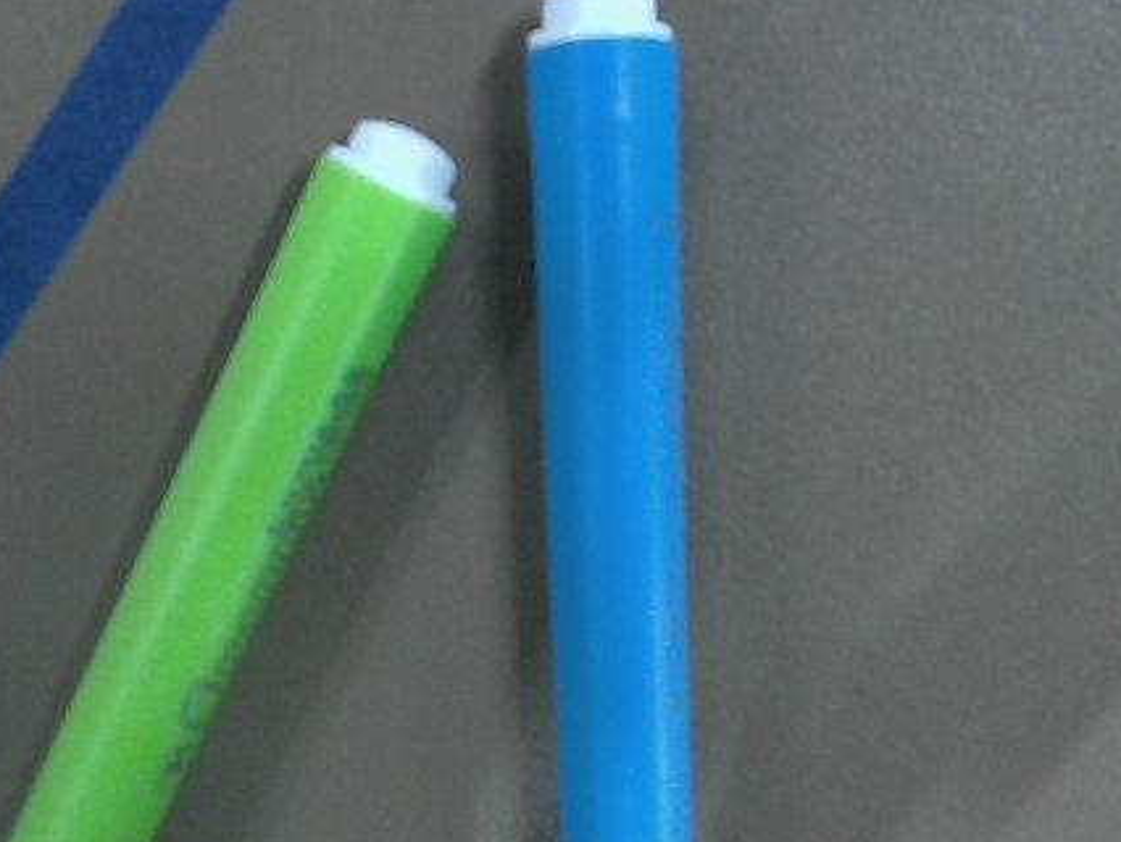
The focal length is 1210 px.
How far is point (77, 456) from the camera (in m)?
0.147
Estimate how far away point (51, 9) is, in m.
0.140
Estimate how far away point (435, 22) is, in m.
0.138
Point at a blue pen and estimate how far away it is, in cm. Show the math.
Pixel: (598, 53)
Edges: (548, 502), (682, 500)
Apparent size = √((682 − 548)² + (502 − 500)²) = 134 px
Real size ≈ 1.4 cm
Depth = focal length × real size / apparent size = 1210 × 1.4 / 134 = 12.6 cm
